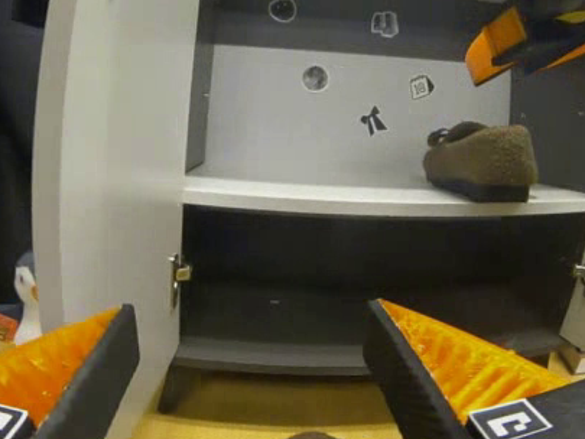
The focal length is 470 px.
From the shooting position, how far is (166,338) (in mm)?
408

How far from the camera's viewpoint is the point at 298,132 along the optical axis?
71.3 centimetres

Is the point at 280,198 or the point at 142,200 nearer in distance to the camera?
the point at 142,200

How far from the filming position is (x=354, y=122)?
2.335ft

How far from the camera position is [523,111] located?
64.0 cm

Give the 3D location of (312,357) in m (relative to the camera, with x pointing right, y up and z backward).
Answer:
(0.022, -0.163, -0.458)

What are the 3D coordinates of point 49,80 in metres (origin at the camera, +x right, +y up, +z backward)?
(-0.107, 0.064, -0.172)

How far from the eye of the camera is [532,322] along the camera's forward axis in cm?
51.8

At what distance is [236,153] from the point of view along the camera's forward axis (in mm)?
720

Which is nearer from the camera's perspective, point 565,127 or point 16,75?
point 565,127

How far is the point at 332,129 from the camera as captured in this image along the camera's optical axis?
71.4 centimetres

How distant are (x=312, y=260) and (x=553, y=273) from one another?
347 mm

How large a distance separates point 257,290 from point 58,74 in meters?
0.482

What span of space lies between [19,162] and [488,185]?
0.888 m

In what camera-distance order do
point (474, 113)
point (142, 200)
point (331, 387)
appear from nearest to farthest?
point (142, 200), point (331, 387), point (474, 113)

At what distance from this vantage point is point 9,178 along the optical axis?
0.855 meters

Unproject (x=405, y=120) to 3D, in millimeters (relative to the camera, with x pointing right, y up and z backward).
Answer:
(184, 175, -715)

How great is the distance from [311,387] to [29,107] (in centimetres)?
79.4

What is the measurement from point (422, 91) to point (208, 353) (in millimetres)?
545

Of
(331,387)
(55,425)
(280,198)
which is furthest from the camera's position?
(331,387)

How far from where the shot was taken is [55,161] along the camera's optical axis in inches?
7.16

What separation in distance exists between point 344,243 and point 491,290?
236mm

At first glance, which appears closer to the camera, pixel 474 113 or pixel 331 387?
pixel 331 387
